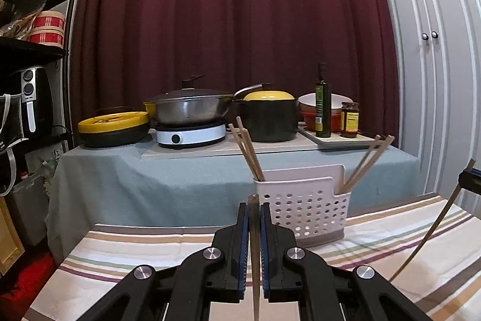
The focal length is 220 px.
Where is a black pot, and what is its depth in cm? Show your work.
Position in the image: (269, 113)
Endpoints: (240, 116), (297, 116)
Span in the image = 297 - 240 = 57 px
Physical span ~ 20.4 cm
Depth = focal length * physical span / span in the image = 220 * 20.4 / 57 = 78.7 cm
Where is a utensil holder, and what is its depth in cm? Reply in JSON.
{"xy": [305, 203], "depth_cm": 38.4}
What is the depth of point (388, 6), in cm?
92.6
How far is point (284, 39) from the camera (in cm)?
101.2
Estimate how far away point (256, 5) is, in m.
0.943
